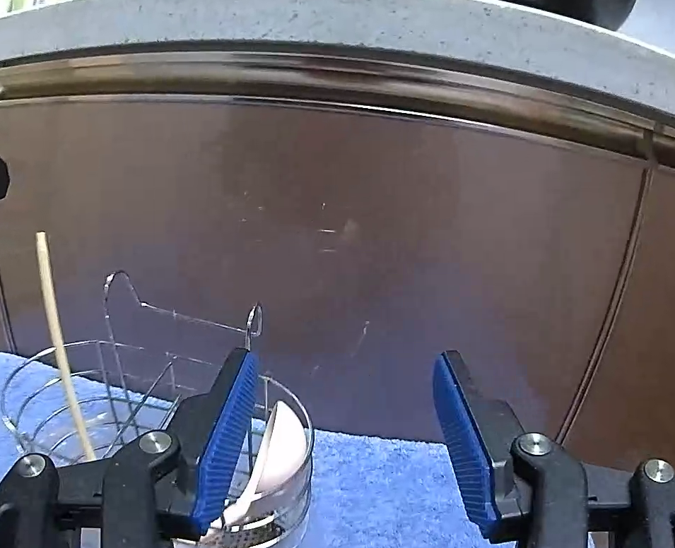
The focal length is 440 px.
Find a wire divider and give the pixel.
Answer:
[172,358]

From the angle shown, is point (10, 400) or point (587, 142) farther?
point (10, 400)

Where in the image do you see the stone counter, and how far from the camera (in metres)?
[335,14], 0.227 metres

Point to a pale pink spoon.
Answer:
[276, 453]

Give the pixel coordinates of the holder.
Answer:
[236, 508]

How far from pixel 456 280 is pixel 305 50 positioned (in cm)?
18.1

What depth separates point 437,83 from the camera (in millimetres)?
244

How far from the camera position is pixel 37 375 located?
0.34 meters

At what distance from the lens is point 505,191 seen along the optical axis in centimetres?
26.4

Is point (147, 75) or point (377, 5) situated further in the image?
point (147, 75)

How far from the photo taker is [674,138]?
23.2 cm

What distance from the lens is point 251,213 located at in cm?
29.0

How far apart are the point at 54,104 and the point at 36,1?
0.35m

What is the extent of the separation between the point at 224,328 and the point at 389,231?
145 mm

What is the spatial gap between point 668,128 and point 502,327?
0.635 ft

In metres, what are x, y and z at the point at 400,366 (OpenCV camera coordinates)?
(0.047, 0.070, 0.321)

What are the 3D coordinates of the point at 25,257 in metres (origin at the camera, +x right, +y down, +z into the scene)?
(-0.292, -0.011, 0.331)

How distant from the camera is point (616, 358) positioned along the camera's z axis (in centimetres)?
30.0

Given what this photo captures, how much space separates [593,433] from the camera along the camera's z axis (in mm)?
329

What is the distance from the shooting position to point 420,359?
317 mm

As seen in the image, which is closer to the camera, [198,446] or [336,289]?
[198,446]
